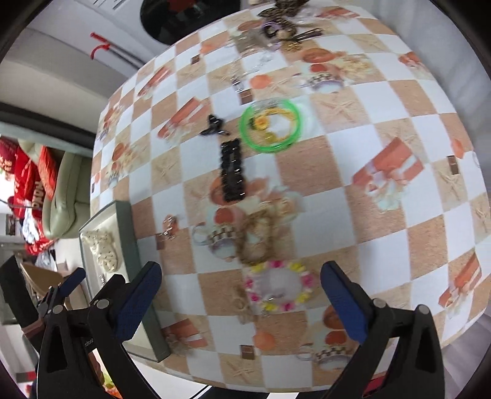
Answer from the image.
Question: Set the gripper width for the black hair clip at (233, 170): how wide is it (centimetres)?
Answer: 2.9 cm

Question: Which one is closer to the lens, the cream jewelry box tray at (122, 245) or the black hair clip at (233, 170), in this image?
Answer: the black hair clip

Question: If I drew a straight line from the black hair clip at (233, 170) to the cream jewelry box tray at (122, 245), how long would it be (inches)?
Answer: 8.6 in

